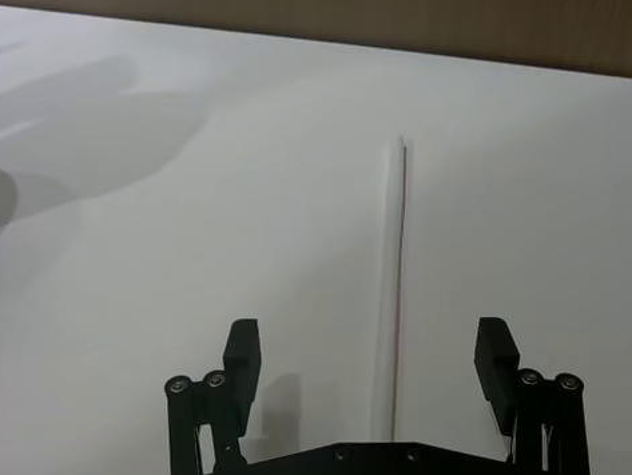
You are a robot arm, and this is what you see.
Checking the point at (428, 252) against the point at (434, 436), the farther from the camera turns out to be the point at (428, 252).
Seen from the camera, the thin white straw at (396, 280) lies at a depth of 0.228 meters.
The scene depth at the point at (519, 86) is 0.333 meters.
